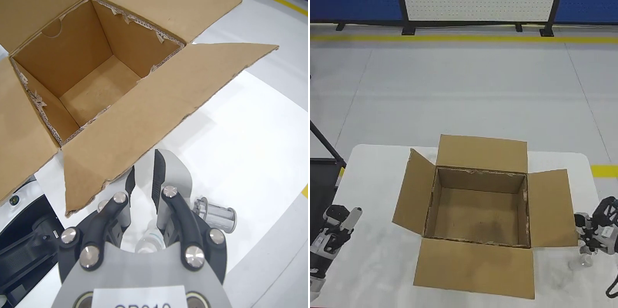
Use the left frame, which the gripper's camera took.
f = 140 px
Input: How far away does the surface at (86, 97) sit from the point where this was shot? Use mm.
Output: 401 mm
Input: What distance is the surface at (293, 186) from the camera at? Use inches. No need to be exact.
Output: 11 in
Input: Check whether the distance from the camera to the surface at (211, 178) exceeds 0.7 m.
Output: No
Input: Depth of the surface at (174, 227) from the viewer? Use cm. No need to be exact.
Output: 8 cm
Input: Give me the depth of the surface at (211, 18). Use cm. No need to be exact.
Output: 21 cm
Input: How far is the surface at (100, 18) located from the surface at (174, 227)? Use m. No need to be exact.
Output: 0.47 m
